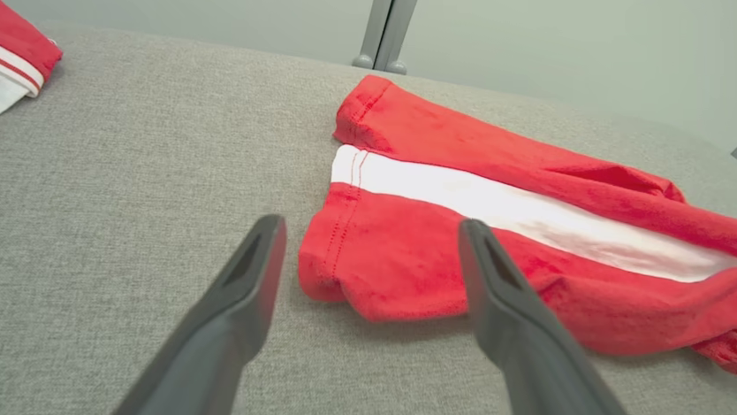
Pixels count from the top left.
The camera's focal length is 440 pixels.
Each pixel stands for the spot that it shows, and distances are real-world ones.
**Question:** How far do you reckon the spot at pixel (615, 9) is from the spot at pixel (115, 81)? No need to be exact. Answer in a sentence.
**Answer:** From the spot at pixel (615, 9) to the spot at pixel (115, 81) it is 87 centimetres.

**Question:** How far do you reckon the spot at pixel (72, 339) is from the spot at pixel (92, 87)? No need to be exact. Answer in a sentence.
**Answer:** From the spot at pixel (72, 339) to the spot at pixel (92, 87) it is 19 centimetres.

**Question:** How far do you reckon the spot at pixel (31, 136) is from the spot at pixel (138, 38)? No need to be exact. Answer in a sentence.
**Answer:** From the spot at pixel (31, 136) to the spot at pixel (138, 38) it is 17 centimetres.

